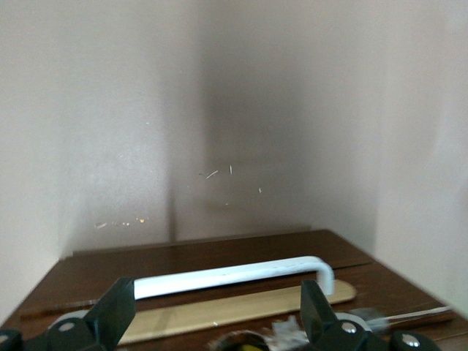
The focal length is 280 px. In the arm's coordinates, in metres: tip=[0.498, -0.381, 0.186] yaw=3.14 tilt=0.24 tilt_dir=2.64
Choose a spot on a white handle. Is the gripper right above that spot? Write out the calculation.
White handle: pixel (234, 274)
Where the gripper would land: (195, 199)
Error right in the image ≈ 0.020 m
Error up in the image ≈ -0.026 m
Image right, in the arm's axes = (cos(yaw), sin(yaw)) = (cos(3.14), sin(3.14)) = (-1.000, 0.002)
Image up, in the arm's axes = (-sin(yaw), cos(yaw)) = (-0.002, -1.000)
Move = error right × image right + error up × image up = 0.020 × (-1.000, 0.002) + (-0.026) × (-0.002, -1.000) = (-0.020, 0.026) m
New position = tip + move = (0.498, -0.381) + (-0.020, 0.026) = (0.478, -0.355) m
Distance to move = √((-0.020)² + 0.026²) = 0.033 m
Lined up (within 0.02 m)? 0.033 ≥ 0.02, so no
